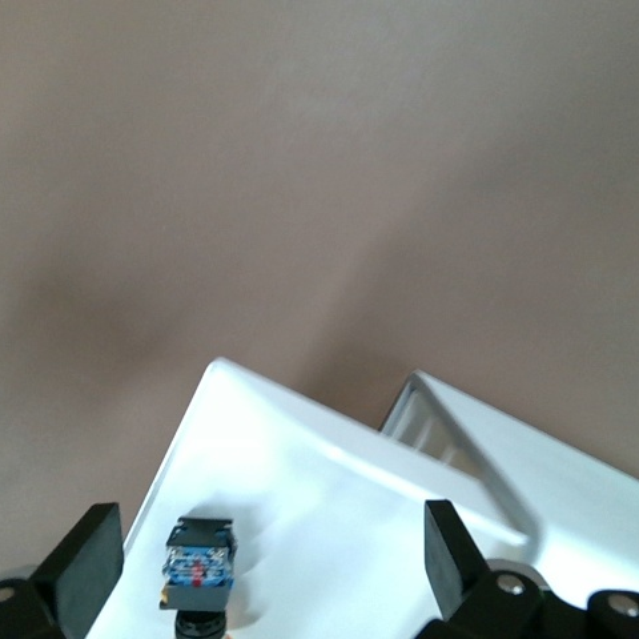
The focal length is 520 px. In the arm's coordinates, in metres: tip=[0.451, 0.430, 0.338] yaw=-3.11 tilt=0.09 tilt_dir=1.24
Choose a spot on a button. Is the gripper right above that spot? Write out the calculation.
Button: pixel (199, 566)
Going straight down, the gripper lands at: (288, 411)
Error right in the image ≈ -0.050 m
Error up in the image ≈ -0.090 m
Image right, in the arm's axes = (cos(yaw), sin(yaw)) = (cos(-3.11), sin(-3.11)) = (-1.000, -0.032)
Image up, in the arm's axes = (-sin(yaw), cos(yaw)) = (0.032, -1.000)
Move = error right * image right + error up * image up = -0.050 * (-1.000, -0.032) + (-0.090) * (0.032, -1.000) = (0.047, 0.092) m
New position = tip + move = (0.451, 0.430) + (0.047, 0.092) = (0.498, 0.522) m
Distance to move = sqrt(0.047^2 + 0.092^2) = 0.103 m
Lined up (within 0.02 m)? 0.103 >= 0.02, so no
